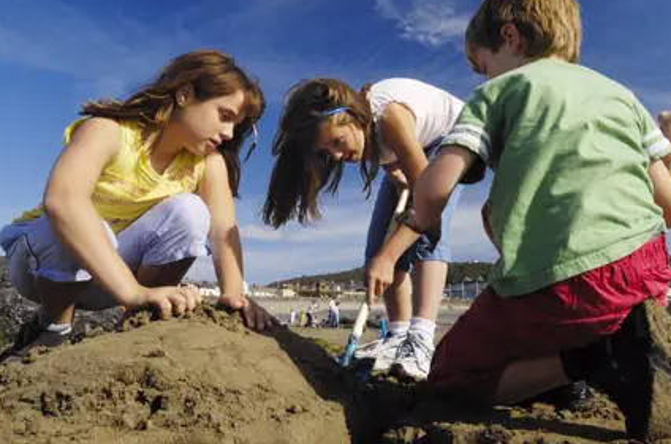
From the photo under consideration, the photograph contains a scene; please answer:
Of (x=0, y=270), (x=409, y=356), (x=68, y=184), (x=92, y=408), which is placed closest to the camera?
(x=92, y=408)

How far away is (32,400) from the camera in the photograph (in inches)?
80.3

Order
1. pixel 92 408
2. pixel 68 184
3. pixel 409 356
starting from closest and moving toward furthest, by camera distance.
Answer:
pixel 92 408 < pixel 68 184 < pixel 409 356

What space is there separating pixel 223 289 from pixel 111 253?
28.4 inches

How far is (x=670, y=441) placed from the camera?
6.44 ft

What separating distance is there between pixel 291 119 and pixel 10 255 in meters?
1.72

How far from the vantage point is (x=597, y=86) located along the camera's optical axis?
2182 mm

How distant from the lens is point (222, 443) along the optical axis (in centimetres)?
195

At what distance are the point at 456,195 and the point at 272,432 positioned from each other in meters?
2.05

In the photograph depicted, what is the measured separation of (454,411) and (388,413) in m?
0.29

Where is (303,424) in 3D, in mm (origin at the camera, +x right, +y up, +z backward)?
(-99, -633, -2150)

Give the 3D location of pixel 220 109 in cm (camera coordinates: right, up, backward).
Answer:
(-54, 53, -311)

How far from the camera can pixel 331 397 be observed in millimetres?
2451

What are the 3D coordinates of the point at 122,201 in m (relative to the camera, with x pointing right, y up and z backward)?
(-1.00, 0.10, -3.19)

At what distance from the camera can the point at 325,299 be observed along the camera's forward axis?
156 feet

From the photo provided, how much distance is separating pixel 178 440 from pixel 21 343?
200 centimetres

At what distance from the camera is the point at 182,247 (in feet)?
10.5

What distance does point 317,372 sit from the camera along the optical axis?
2.58 metres

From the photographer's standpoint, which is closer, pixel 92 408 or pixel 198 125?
pixel 92 408

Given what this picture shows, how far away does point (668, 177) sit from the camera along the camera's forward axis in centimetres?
240

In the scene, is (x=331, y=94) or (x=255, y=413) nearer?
(x=255, y=413)

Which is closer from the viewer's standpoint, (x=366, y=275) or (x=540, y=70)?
(x=540, y=70)

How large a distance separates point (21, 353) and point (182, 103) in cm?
129
